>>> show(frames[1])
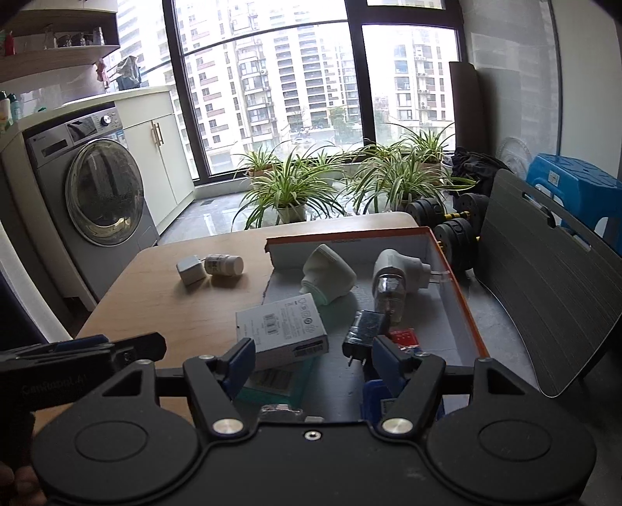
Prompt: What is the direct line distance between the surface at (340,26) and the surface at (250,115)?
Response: Roughly 0.86 metres.

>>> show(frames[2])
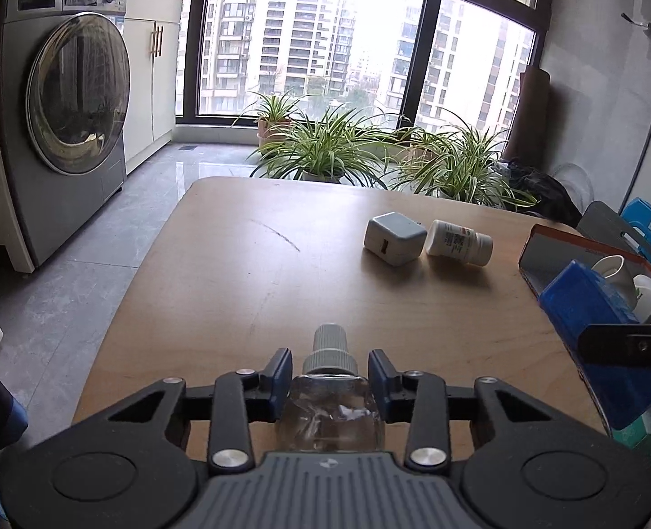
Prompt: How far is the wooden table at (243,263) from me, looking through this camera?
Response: Roughly 0.25 metres.

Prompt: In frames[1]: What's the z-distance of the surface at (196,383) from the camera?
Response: Roughly 0.07 metres.

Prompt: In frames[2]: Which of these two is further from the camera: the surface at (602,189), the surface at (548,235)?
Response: The surface at (602,189).

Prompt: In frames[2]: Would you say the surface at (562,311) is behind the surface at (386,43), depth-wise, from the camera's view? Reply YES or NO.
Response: NO.

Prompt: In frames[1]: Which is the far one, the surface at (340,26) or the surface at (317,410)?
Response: The surface at (340,26).

